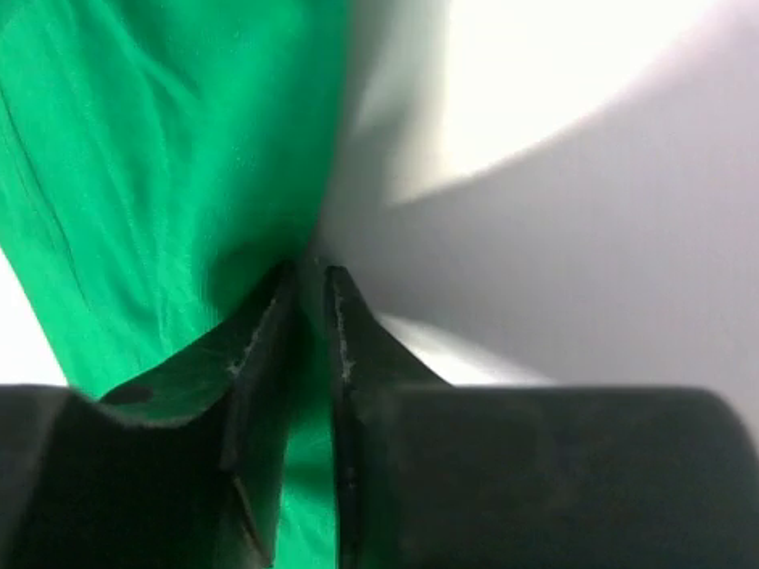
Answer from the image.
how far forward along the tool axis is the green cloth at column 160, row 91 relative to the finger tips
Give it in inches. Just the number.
1.2
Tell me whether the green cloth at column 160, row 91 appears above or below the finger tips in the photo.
above
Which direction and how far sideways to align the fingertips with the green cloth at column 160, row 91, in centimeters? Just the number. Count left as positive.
+3.5
